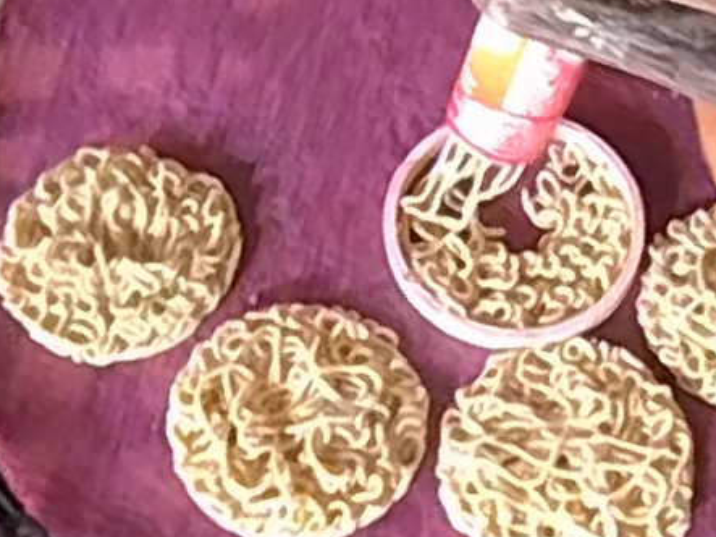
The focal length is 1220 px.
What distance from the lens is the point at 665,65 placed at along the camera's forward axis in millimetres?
313

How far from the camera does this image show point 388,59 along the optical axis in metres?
0.45

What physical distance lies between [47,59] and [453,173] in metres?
0.16

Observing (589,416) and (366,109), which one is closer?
(589,416)

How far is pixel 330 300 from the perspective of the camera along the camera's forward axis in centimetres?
41.4

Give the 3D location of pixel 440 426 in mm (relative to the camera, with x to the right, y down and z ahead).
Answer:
(27, 50, 391)

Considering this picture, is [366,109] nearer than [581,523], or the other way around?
[581,523]

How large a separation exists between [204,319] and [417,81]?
0.387ft

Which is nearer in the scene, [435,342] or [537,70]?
[537,70]

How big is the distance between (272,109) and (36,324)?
0.11m

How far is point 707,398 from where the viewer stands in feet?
1.25

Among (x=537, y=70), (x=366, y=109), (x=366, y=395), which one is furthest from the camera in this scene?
(x=366, y=109)

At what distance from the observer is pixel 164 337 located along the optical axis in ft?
1.34

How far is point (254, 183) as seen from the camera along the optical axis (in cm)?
43.8

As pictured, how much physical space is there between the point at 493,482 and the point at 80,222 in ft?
0.54

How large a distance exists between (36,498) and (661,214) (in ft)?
0.72

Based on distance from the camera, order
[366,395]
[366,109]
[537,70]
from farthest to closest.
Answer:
[366,109] > [366,395] > [537,70]

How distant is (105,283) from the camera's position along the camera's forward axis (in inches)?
16.22

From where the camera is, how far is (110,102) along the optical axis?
0.46 meters

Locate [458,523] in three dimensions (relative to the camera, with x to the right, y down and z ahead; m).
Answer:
(0.031, 0.076, 0.375)

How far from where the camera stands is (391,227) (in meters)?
0.42

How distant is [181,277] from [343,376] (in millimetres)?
64

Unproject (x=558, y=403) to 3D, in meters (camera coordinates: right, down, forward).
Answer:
(0.064, 0.042, 0.384)
